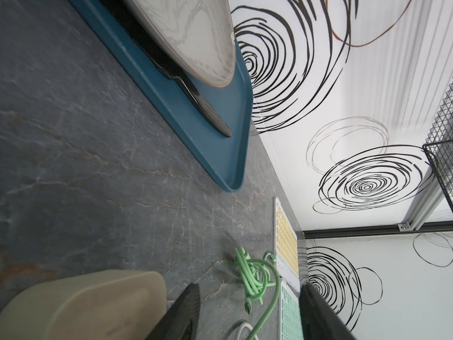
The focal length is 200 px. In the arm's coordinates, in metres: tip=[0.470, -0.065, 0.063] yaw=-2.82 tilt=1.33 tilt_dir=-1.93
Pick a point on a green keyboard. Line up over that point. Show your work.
Green keyboard: pixel (288, 316)
Spot straight below the gripper: (148, 284)
Error right in the picture ≈ 0.361 m
Error up in the picture ≈ -0.083 m
Picture right, in the arm's axes = (cos(yaw), sin(yaw)) = (cos(-2.82), sin(-2.82)) = (-0.949, -0.316)
Picture up, in the arm's axes = (-sin(yaw), cos(yaw)) = (0.316, -0.949)
Move = error right · picture right + error up · picture up = 0.361 · (-0.949, -0.316) + (-0.083) · (0.316, -0.949) = (-0.369, -0.035) m
Goal = tip + move = (0.470, -0.065) + (-0.369, -0.035) = (0.101, -0.100) m
Length of the move = √((-0.369)² + (-0.035)²) = 0.371 m
Lined up already (within 0.02 m)? 0.371 ≥ 0.02, so no
